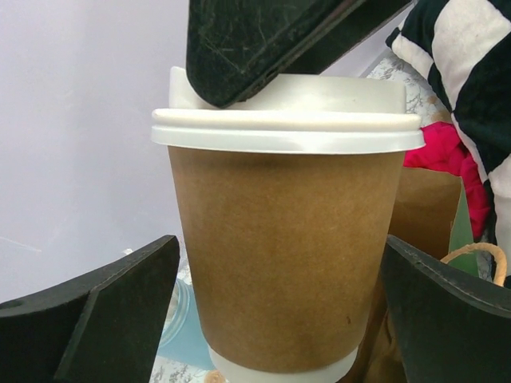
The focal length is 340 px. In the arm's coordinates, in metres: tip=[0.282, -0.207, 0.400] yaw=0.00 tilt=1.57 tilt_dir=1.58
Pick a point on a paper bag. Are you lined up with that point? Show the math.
Paper bag: pixel (430, 223)
Spot straight below the gripper: (280, 238)
Error right in the image ≈ 0.063 m
Error up in the image ≈ 0.068 m
Image right, in the arm's axes = (cos(yaw), sin(yaw)) = (cos(0.00), sin(0.00)) = (1.000, 0.000)
Image up, in the arm's axes = (-sin(yaw), cos(yaw)) = (0.000, 1.000)
Move = error right * image right + error up * image up = 0.063 * (1.000, 0.000) + 0.068 * (0.000, 1.000) = (0.063, 0.068) m
Goal = tip + move = (0.282, -0.207) + (0.063, 0.068) = (0.345, -0.139) m
Length of the move = sqrt(0.063^2 + 0.068^2) = 0.093 m
Lined up (within 0.02 m)? 0.093 >= 0.02, so no
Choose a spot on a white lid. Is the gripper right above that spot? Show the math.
White lid: pixel (314, 115)
Spot straight below the gripper: (280, 238)
Error right in the image ≈ 0.043 m
Error up in the image ≈ -0.019 m, ignoring height (the point only appears above the landing spot because of the viewpoint)
Image right, in the arm's axes = (cos(yaw), sin(yaw)) = (cos(0.00), sin(0.00)) = (1.000, 0.000)
Image up, in the arm's axes = (-sin(yaw), cos(yaw)) = (0.000, 1.000)
Move = error right * image right + error up * image up = 0.043 * (1.000, 0.000) + (-0.019) * (0.000, 1.000) = (0.043, -0.019) m
Goal = tip + move = (0.282, -0.207) + (0.043, -0.019) = (0.325, -0.226) m
Length of the move = sqrt(0.043^2 + (-0.019)^2) = 0.047 m
Lined up (within 0.02 m)? 0.047 >= 0.02, so no
